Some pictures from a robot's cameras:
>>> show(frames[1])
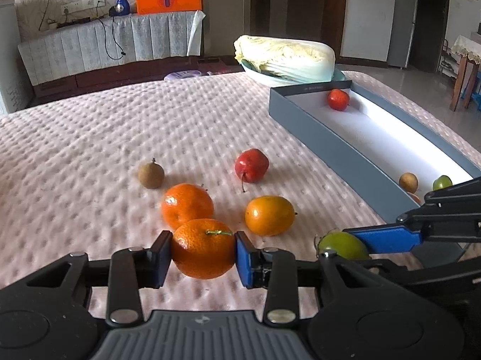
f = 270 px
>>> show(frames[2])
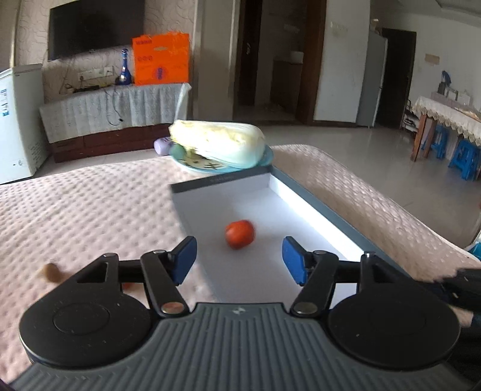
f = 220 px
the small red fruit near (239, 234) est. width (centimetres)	4
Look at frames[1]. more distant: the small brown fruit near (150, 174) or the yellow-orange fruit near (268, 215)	small brown fruit
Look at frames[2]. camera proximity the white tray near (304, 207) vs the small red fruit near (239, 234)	small red fruit
